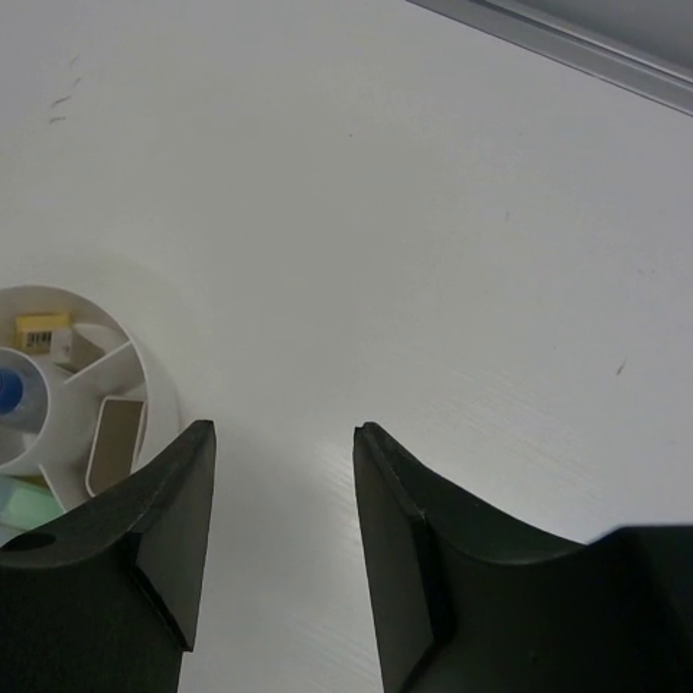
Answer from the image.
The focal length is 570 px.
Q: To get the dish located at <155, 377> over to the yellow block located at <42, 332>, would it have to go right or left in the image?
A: Left
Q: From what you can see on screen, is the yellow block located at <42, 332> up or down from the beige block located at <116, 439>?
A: Up
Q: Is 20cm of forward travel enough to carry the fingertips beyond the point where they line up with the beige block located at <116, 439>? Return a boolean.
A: True
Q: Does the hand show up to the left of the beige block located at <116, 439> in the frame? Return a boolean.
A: False
